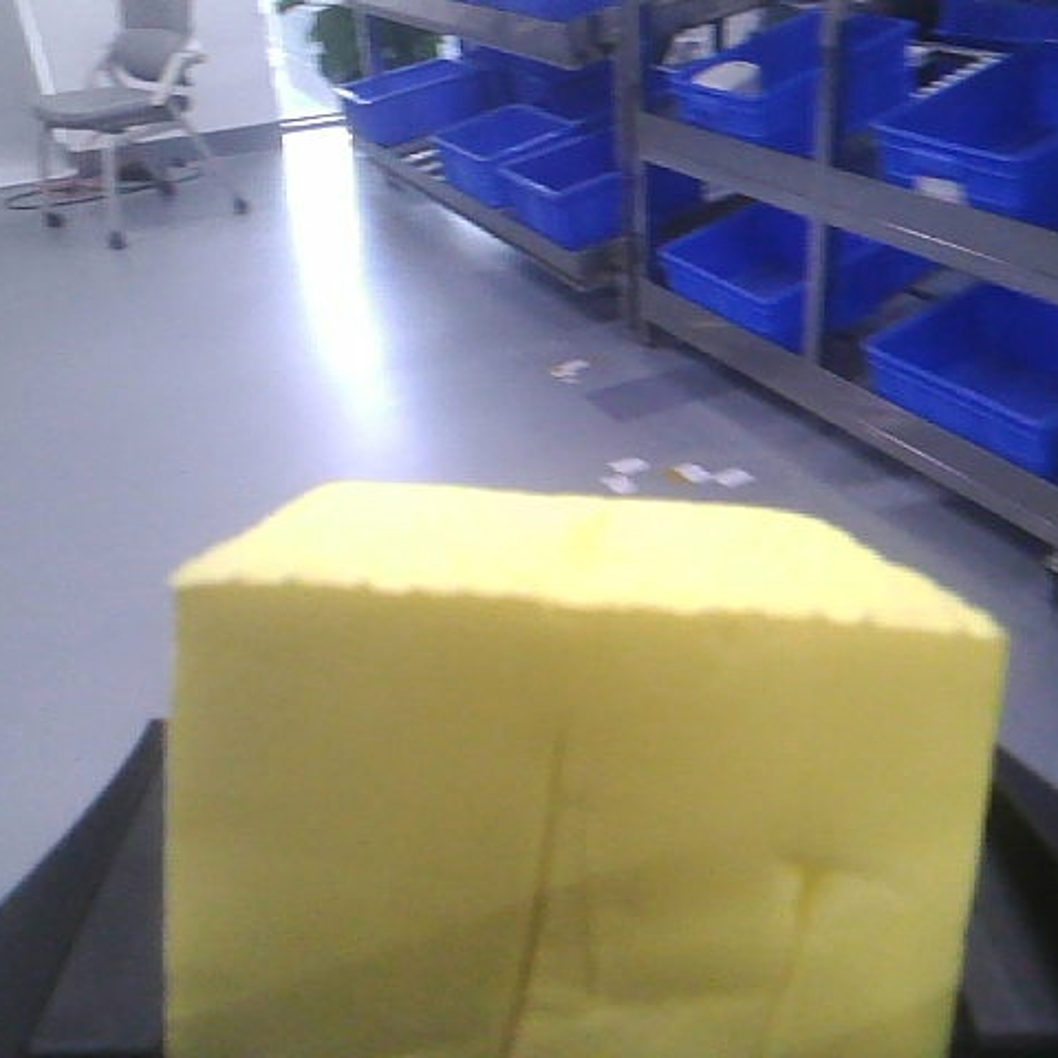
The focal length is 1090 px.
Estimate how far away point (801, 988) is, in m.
0.08
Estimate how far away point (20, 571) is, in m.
2.03
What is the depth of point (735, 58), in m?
2.27
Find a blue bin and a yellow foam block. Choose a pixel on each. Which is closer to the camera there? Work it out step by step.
Blue bin: at (995, 362), depth ≈ 206.9 cm
Yellow foam block: at (547, 776), depth ≈ 8.0 cm
Comparison: 8.0 < 206.9
Answer: yellow foam block
